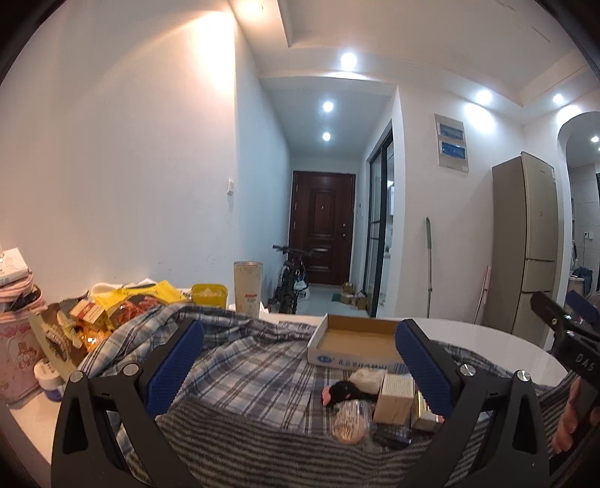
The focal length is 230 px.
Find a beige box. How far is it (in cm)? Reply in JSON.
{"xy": [394, 394], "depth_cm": 22.3}
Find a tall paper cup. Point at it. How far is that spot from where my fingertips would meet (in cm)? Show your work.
Where the fingertips would meet: at (299, 313), depth ~ 13.1 cm
Tall paper cup: at (248, 287), depth ~ 59.6 cm
Forward = object depth - fingertip depth = 59.6 - 13.1 = 46.5 cm
Right of the fingertips ~ -13.5 cm
Down from the fingertips ~ 5.6 cm
Straight-line distance = sqrt(forward**2 + right**2 + down**2) = sqrt(46.5**2 + (-13.5)**2 + 5.6**2) = 48.7 cm
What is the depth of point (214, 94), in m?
1.010
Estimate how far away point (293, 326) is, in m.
0.616
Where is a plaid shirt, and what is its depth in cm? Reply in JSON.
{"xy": [240, 368], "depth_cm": 38.3}
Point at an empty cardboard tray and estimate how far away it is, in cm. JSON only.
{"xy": [356, 344], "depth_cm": 49.9}
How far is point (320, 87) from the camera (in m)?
1.782
